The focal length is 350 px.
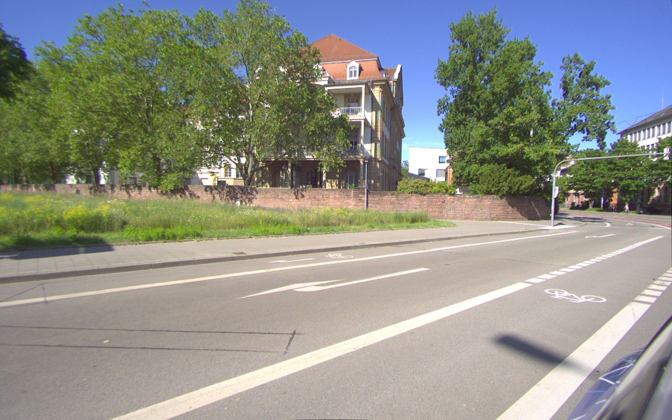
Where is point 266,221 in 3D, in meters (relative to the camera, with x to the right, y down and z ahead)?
(-2.86, 0.67, 15.36)

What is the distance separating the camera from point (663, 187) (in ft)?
239

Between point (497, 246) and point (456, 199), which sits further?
point (456, 199)

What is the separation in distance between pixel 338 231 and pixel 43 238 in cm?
1017

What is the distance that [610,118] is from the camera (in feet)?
95.4

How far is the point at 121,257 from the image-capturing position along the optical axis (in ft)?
27.6

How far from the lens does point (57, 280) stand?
6.65m

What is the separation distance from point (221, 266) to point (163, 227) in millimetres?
4059

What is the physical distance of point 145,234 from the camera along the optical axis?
1072cm

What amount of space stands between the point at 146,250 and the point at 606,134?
1436 inches

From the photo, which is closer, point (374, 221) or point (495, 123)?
point (374, 221)

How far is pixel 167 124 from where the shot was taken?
29.0m

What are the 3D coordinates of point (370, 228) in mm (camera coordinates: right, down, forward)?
(1904, 1062, 17102)

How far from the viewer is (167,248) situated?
982 cm

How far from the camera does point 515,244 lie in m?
14.2

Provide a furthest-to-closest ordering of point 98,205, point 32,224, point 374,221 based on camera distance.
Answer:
1. point 374,221
2. point 98,205
3. point 32,224

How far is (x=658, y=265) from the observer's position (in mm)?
9312

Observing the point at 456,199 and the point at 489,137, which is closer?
the point at 456,199

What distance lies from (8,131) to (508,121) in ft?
170

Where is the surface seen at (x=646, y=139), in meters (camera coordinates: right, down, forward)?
(70.93, -14.37, 78.21)

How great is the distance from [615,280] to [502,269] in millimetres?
2122

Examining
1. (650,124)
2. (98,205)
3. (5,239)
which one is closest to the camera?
(5,239)

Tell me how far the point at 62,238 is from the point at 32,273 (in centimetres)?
326
